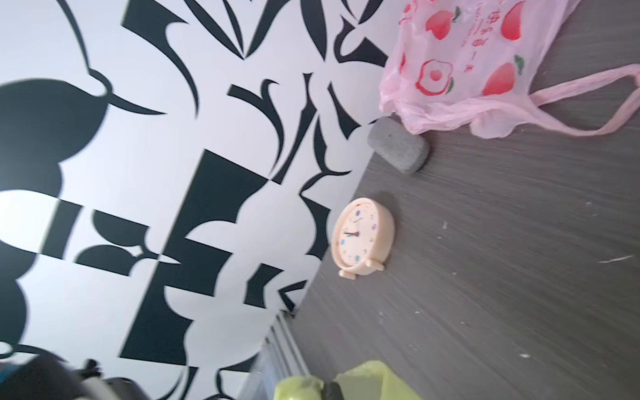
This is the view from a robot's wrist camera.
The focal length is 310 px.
Would you say point x=360, y=193 is behind point x=297, y=285, depth-wise, from the camera's view? Write 1 for yes and 0 for no.
0
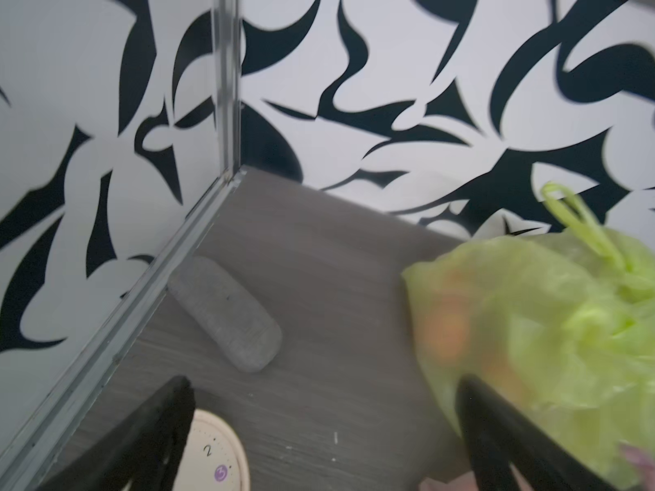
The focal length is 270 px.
Would you say point x=318, y=243 is behind point x=232, y=370, depth-wise, from the camera's view? Write 1 for yes and 0 for no.
1
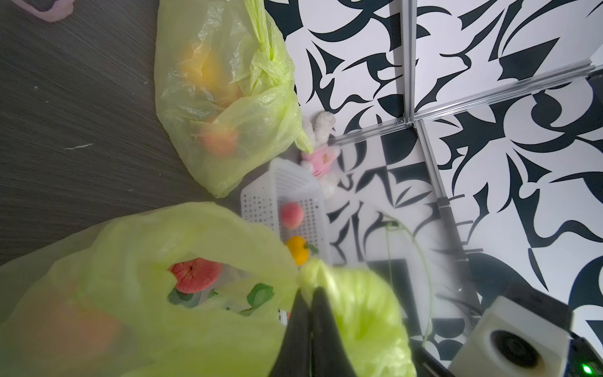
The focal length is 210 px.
Would you say point x=312, y=345 is behind point x=415, y=56, depth-wise, from the camera's view? Write 1 for yes and 0 for no.
0
